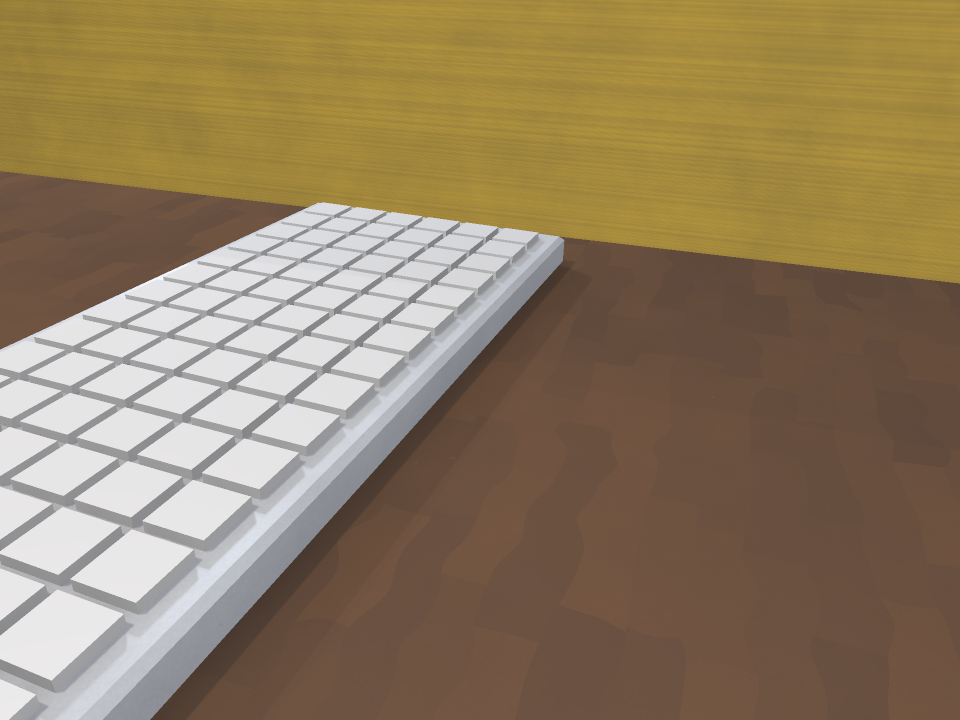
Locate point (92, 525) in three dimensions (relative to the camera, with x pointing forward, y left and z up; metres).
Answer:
(0.164, 0.081, -0.035)

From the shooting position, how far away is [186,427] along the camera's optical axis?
19.9 cm

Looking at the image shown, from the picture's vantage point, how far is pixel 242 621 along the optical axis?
0.537 feet

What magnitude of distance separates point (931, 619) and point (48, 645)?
175 millimetres

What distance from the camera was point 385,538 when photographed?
188mm

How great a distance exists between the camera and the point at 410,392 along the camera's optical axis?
0.739 ft

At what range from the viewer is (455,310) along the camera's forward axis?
272mm

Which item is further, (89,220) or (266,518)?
(89,220)

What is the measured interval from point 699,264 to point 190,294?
0.224 metres

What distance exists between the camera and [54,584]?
0.153 metres

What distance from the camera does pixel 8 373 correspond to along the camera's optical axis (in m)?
0.225

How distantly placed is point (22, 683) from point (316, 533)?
2.65 inches

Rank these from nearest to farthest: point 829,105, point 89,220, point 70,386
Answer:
1. point 70,386
2. point 89,220
3. point 829,105

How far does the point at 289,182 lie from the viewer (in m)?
0.709

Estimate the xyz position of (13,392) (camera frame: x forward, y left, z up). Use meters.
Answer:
(0.213, 0.127, -0.009)

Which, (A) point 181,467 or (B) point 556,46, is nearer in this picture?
(A) point 181,467

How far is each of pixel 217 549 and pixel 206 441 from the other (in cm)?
3.8
